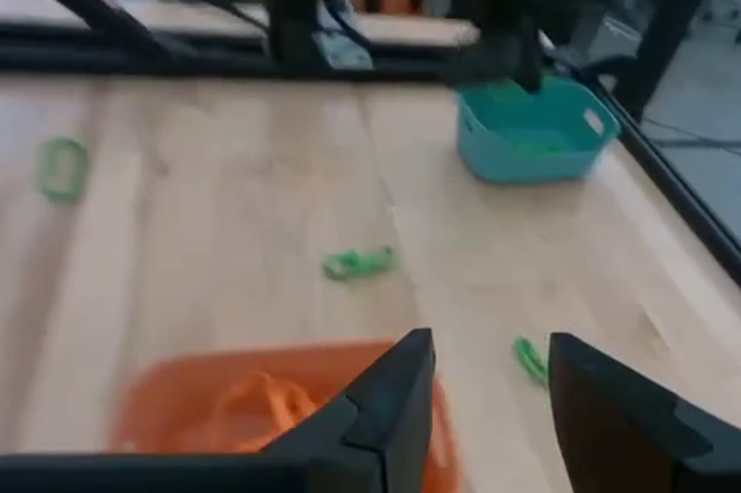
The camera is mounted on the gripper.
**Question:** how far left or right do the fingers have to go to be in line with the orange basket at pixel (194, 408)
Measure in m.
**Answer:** 0.148 to the left

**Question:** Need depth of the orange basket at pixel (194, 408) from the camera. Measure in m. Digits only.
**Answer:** 0.272

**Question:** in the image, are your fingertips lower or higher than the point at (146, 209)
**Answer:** lower

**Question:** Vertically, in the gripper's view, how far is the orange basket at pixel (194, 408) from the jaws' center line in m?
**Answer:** 0.114 down

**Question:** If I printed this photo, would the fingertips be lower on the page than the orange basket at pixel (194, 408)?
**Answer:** no

